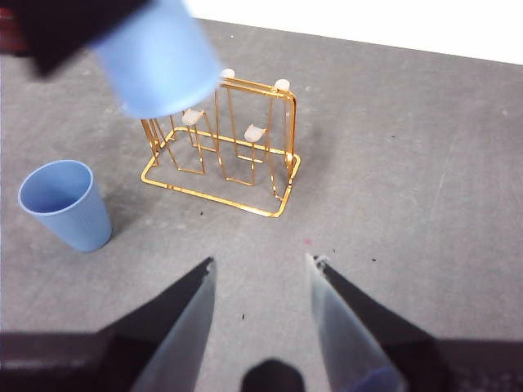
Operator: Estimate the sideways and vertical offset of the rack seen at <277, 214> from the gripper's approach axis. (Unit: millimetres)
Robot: right 15, down 144
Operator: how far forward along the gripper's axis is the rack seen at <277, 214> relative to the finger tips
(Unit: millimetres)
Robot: 366
